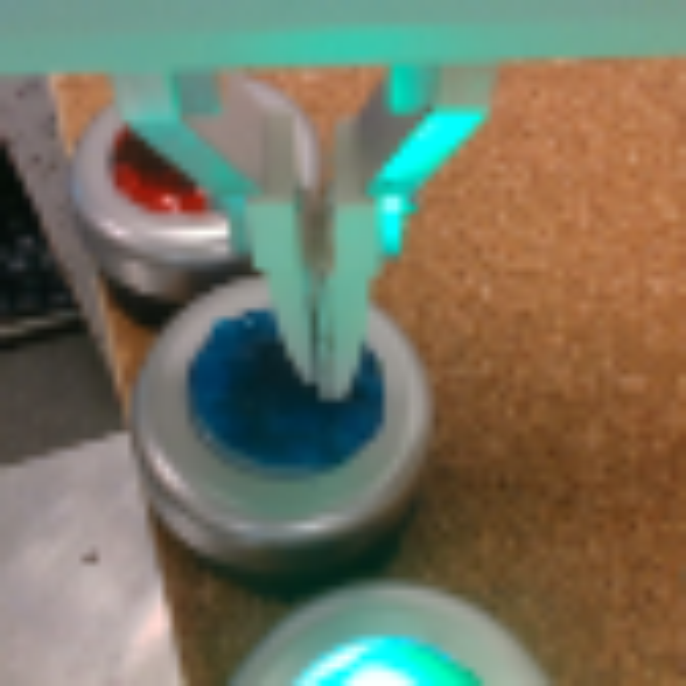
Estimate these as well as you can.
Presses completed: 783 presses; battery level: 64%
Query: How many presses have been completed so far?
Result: 783 presses
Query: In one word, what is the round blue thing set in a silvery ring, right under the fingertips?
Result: Button
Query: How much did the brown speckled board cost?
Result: I can't tell its price from the photo.
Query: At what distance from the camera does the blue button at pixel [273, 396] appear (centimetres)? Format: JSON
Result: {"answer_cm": 18.1}
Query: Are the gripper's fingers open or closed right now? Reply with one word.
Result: Closed
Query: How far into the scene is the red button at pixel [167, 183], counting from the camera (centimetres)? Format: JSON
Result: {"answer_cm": 22.1}
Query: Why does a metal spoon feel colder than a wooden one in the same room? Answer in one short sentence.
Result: Metal conducts heat away from your hand faster than wood does.
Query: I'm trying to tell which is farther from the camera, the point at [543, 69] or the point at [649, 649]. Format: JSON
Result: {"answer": "point at [543, 69]"}
